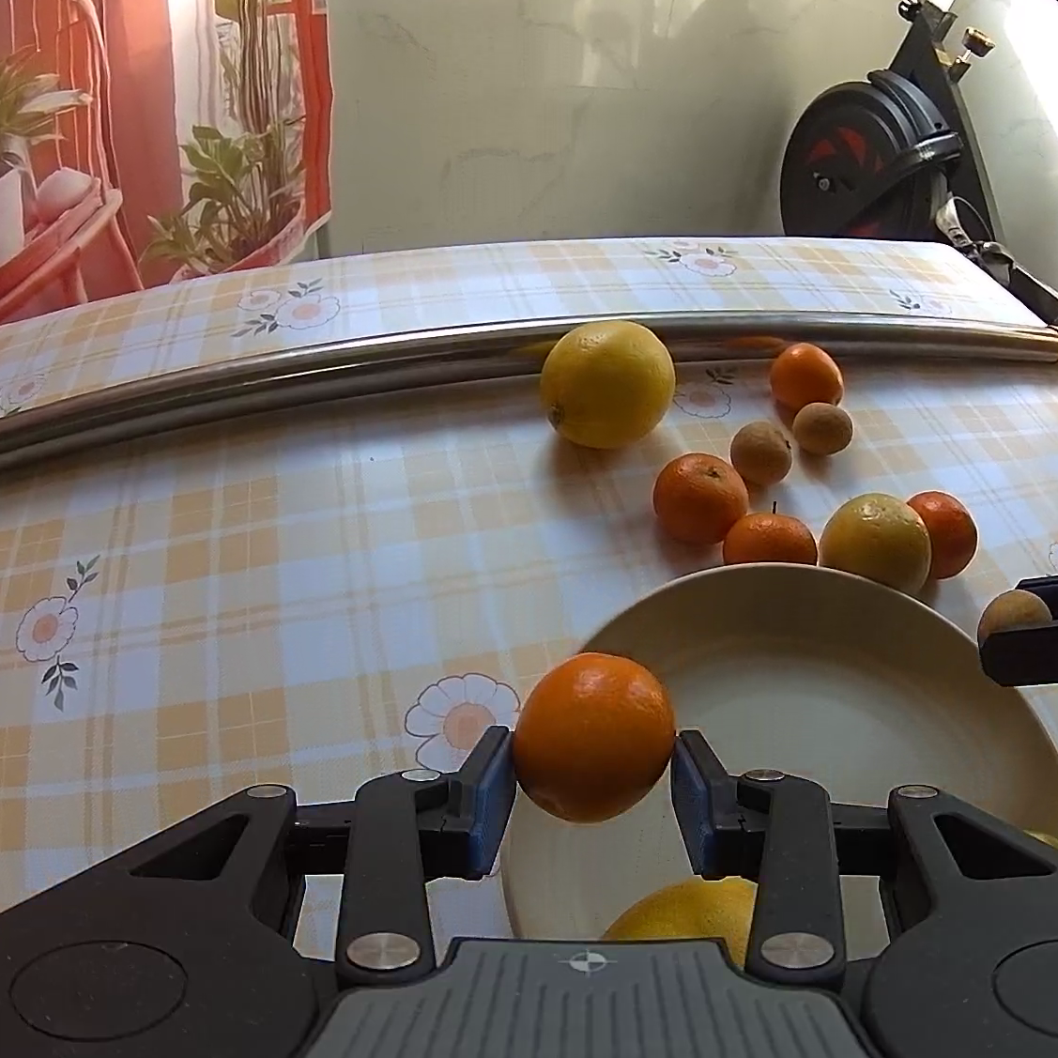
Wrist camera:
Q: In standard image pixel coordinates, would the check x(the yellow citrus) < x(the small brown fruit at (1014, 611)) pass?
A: yes
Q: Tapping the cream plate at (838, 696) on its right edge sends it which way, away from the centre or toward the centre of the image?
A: toward the centre
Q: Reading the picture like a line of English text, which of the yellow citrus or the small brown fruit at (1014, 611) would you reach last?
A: the small brown fruit
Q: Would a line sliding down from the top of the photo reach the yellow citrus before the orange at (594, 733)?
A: no
